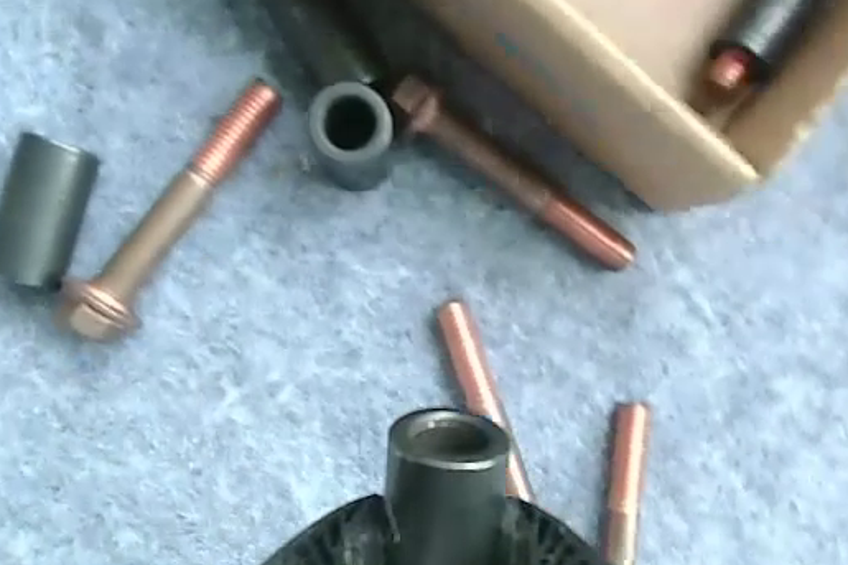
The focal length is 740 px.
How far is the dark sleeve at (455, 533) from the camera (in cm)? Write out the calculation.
Real span ≈ 1.5 cm
Opposite edges: (391, 527), (494, 538)
Span in pixels = √((494 − 391)² + (538 − 527)²) = 104 px
Depth = focal length × real span / span in pixels = 740 × 1.5 / 104 = 10.7 cm
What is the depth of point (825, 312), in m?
0.208
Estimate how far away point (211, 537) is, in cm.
19.4
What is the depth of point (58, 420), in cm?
18.8
